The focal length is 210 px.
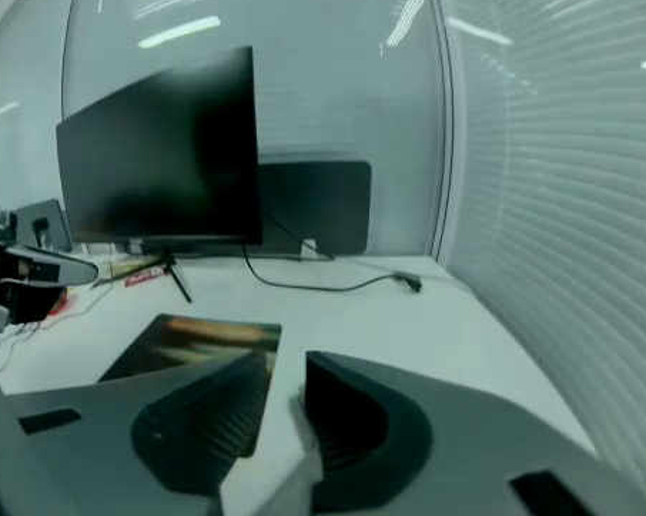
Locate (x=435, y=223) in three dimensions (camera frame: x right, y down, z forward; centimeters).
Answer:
(31.9, -9.5, 58.8)

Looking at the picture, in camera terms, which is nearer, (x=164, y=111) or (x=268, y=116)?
(x=164, y=111)

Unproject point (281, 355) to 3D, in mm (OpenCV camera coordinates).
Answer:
(-53, 136, 279)

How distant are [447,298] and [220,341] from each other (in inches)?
16.63

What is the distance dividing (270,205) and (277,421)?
0.439m

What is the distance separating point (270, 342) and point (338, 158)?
0.445 meters

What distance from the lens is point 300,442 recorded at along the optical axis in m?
0.175

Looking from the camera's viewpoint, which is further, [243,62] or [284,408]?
[243,62]

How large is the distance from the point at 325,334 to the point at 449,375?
7.18 inches

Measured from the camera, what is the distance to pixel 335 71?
0.424 m

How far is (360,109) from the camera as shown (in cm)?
46.4

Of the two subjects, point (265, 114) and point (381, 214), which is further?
point (381, 214)

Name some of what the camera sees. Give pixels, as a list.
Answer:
- crumpled cloth (283, 503)

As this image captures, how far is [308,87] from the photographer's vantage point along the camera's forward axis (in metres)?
0.436

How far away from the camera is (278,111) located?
1.497 feet

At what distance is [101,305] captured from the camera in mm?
313

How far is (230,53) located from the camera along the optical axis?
255 millimetres

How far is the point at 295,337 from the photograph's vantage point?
1.036 ft
